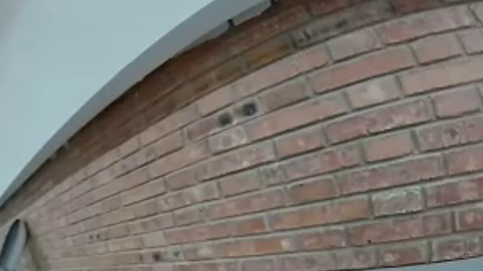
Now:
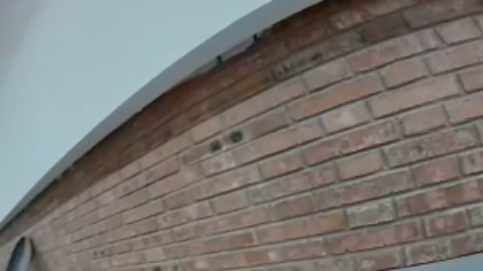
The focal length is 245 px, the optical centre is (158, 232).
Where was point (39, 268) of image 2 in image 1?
[34, 252]
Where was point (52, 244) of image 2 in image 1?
[46, 227]
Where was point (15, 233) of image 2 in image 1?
[9, 215]
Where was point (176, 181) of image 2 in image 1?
[180, 159]
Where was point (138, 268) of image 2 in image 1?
[135, 254]
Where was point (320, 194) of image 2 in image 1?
[343, 177]
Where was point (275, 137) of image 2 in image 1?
[293, 111]
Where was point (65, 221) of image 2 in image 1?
[60, 203]
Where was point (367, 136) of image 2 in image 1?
[397, 114]
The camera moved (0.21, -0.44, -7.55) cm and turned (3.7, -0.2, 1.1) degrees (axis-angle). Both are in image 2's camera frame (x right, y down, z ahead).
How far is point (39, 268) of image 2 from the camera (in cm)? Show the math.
In image 1: (34, 252)
Lens distortion: too large to triangulate
Depth by eye ≈ 176.3 cm
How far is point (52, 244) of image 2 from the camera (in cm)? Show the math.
In image 1: (46, 227)
Lens distortion: small
Corrected for the turn = (46, 227) rotated by (-3.7, 0.2, -1.1) degrees = (47, 245)
Disparity in x = 47 - 52 = -5 px, too small to triangulate
Depth by eye ≈ 151.1 cm
